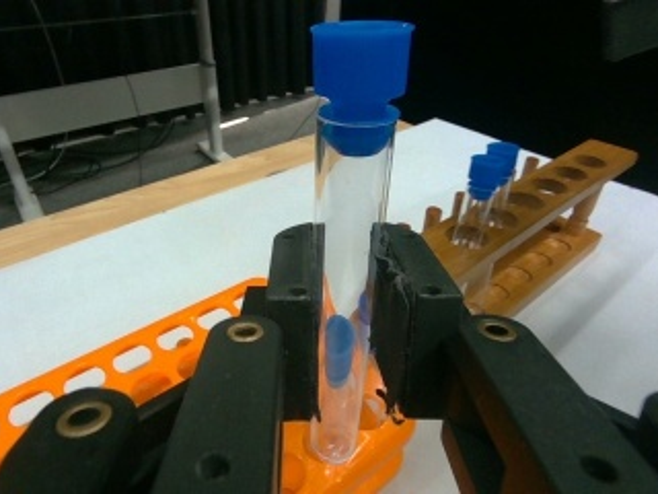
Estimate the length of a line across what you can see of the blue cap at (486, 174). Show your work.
Real size: about 2.1 cm
Edge pixels: (486, 155), (486, 198)
Size in the image = 198 - 155 = 43 px
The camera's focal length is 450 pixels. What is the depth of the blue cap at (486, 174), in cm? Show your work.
Distance = focal length * real size / size in the image = 450 * 2.1 / 43 = 22.0 cm
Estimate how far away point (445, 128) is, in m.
0.583
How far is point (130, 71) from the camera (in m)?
1.916
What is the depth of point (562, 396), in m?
0.048
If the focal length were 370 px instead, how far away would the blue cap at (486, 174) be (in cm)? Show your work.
Distance = focal length * real size / size in the image = 370 * 2.1 / 43 = 18.1 cm
